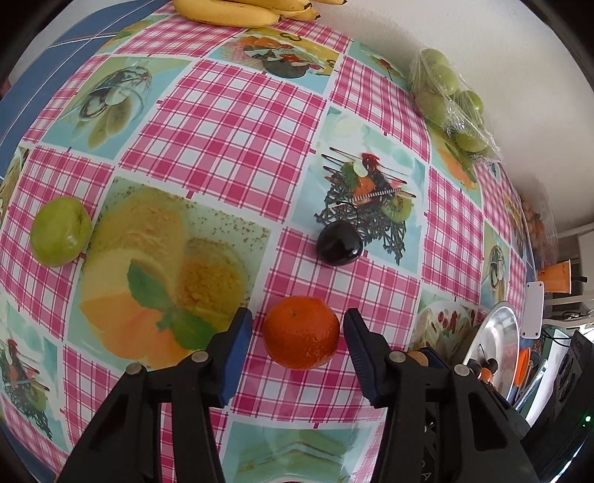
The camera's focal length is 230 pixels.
> Does the orange measure less than 0.75 in from side to side? Write 1 for yes and 0 for no.
0
> Estimate the camera's range to the orange.
4.1 in.
